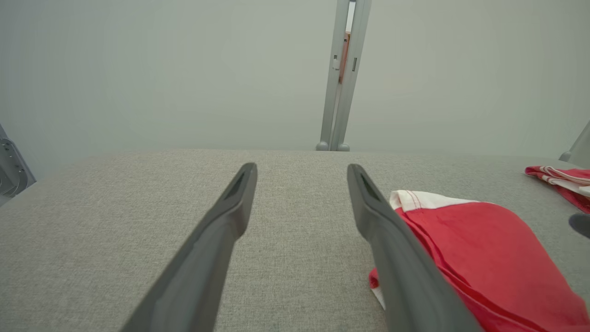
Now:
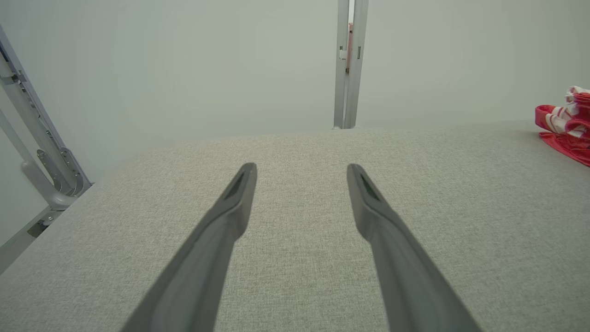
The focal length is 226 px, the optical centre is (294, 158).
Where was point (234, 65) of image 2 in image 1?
[212, 63]
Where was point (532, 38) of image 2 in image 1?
[533, 68]
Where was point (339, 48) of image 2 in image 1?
[333, 57]
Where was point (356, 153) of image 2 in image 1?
[345, 191]
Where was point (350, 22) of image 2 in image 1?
[348, 30]
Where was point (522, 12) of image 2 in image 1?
[526, 40]
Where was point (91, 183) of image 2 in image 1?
[37, 182]
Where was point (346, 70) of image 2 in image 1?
[339, 80]
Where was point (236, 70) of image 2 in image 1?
[214, 69]
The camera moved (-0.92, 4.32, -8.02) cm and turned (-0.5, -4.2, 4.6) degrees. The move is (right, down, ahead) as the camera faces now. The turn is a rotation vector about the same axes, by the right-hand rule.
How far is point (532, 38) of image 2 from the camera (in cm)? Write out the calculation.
In image 1: (533, 68)
Lens distortion: too large to triangulate
Depth ≈ 67.0 cm
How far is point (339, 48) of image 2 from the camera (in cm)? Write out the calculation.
In image 1: (333, 57)
Lens distortion: small
Corrected for the turn = (333, 57) rotated by (0.5, 4.2, -4.6) degrees = (342, 50)
Parallax in x = 342 - 339 = 3 px, too small to triangulate
Depth ≈ 67.7 cm
